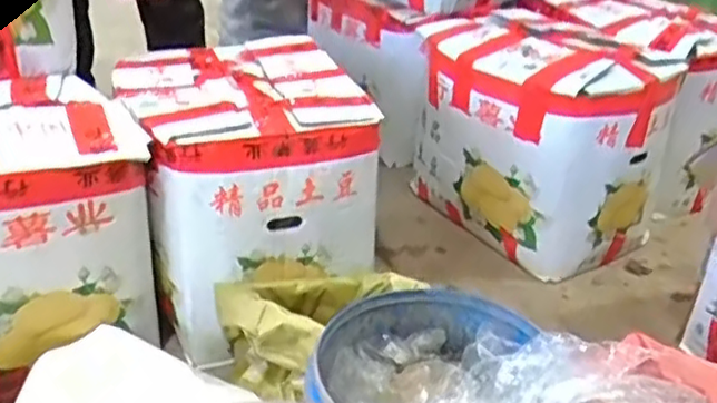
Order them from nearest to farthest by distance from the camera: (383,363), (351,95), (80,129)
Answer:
1. (383,363)
2. (80,129)
3. (351,95)

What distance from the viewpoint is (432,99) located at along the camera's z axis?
1.494 meters

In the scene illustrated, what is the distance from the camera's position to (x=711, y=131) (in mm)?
1508

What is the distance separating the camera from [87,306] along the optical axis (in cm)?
101.1

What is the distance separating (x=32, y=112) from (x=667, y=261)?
3.826ft

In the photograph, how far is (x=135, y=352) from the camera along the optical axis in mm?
1023

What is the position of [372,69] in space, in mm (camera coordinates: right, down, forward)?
(32, -303, 1727)

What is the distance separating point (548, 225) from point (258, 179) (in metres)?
0.584

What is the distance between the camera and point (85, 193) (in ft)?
3.067

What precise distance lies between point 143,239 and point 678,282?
0.947 meters

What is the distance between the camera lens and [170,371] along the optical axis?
99.4cm

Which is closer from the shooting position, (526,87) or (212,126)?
(212,126)

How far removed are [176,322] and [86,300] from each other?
0.155 m

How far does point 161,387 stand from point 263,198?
279 mm

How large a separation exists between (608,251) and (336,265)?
0.576 metres

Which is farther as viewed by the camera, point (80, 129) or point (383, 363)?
point (80, 129)

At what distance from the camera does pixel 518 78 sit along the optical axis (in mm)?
1244

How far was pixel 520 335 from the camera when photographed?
83.2 cm

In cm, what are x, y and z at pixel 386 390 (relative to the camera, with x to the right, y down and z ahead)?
(3.1, 20.5, 81.8)

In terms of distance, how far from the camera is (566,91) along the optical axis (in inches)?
46.83

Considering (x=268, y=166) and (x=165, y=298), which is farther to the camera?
(x=165, y=298)

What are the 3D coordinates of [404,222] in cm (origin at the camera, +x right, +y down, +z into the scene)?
(9.5, 4.2, 154.4)

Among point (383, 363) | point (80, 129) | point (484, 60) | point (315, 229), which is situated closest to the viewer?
point (383, 363)
